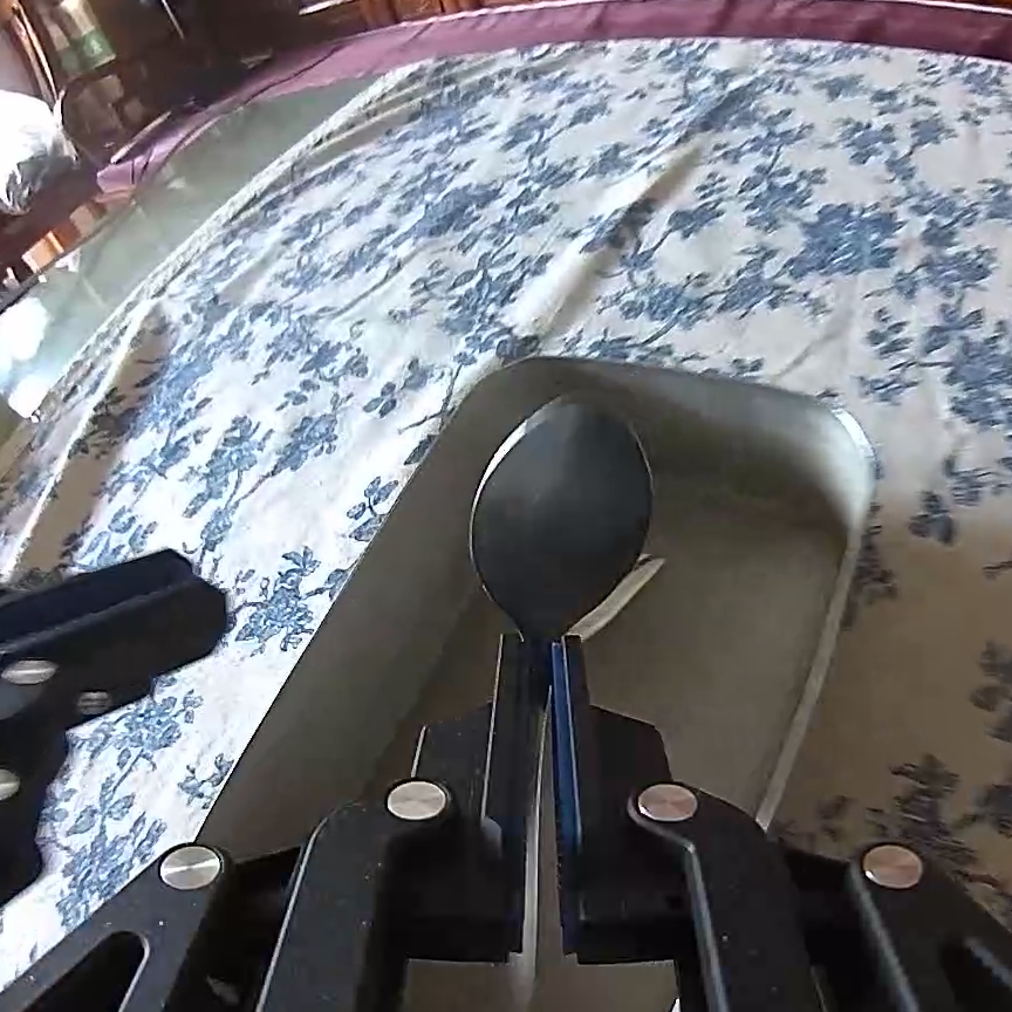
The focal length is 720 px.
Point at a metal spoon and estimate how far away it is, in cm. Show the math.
Pixel: (561, 518)
Edge pixels: (486, 589), (637, 438)
Span in the image = sqrt((637 - 486)^2 + (589 - 438)^2) = 214 px
Physical span ≈ 3.9 cm
Depth = focal length * physical span / span in the image = 720 * 3.9 / 214 = 13.1 cm
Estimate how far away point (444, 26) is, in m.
1.163
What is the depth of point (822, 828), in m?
0.165
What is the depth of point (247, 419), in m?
0.340
